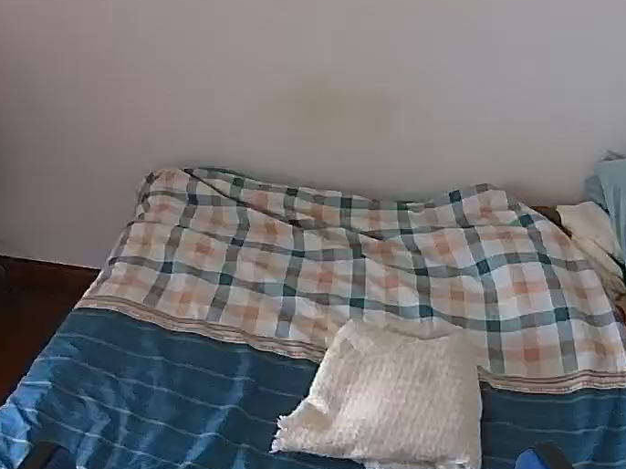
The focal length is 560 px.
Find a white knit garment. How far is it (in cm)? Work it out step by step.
Location: (391, 400)
Edge pixels: (309, 391), (480, 405)
Span in the image = √((480 − 309)² + (405 − 391)²) = 172 px
Physical span ≈ 28.6 cm
Depth = focal length × physical span / span in the image = 560 × 28.6 / 172 = 93.1 cm
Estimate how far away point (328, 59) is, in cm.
124.2
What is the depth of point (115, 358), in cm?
101.6
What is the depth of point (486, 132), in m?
1.26
